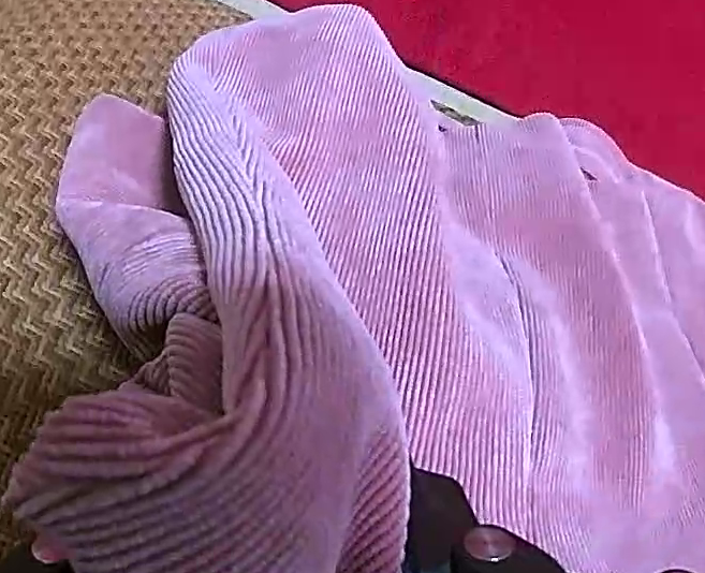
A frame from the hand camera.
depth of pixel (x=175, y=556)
around 7.2 centimetres
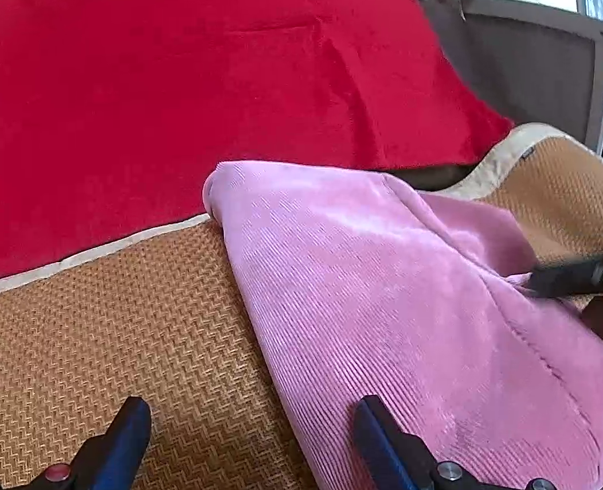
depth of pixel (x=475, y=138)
around 61.3 centimetres
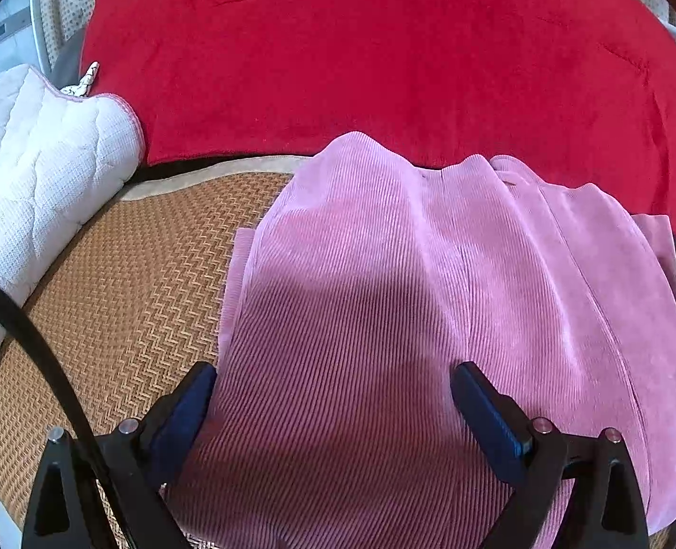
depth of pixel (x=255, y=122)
around 29.2 centimetres
